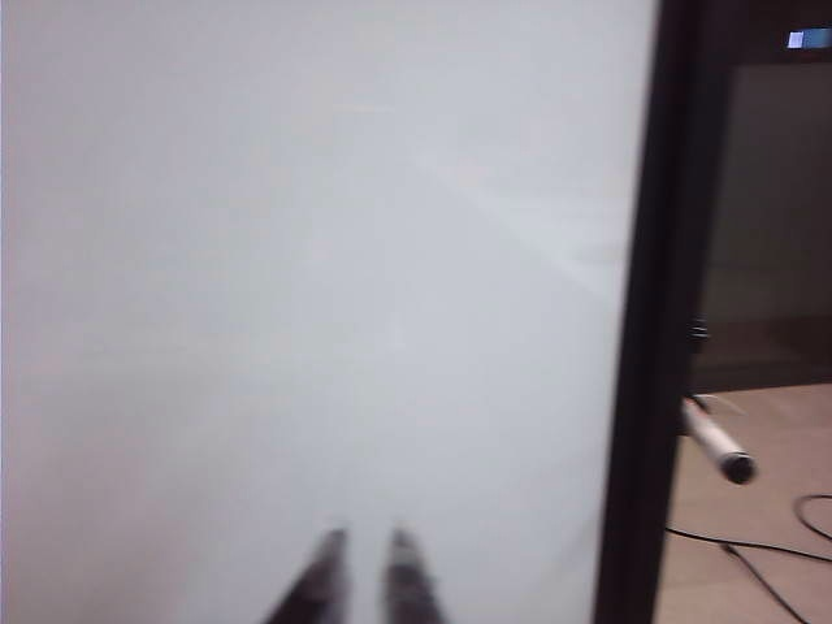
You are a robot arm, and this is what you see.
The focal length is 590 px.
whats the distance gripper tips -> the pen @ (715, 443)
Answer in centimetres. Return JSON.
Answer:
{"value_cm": 28.0}
